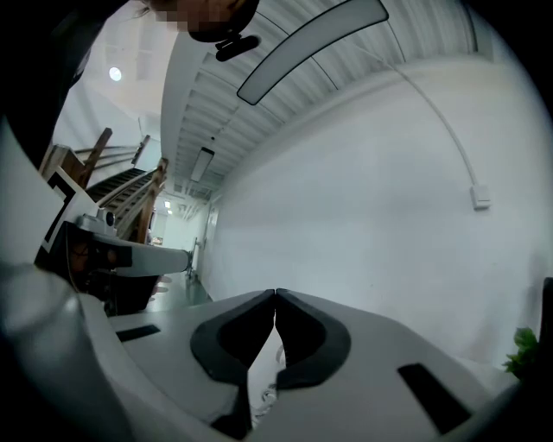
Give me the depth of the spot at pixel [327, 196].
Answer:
0.801 m
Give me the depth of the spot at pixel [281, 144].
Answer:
1.383 m
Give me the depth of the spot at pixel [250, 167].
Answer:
1.914 m
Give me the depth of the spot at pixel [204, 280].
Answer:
2.587 m
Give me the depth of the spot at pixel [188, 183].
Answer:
3.148 m
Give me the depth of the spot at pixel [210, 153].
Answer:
1.689 m
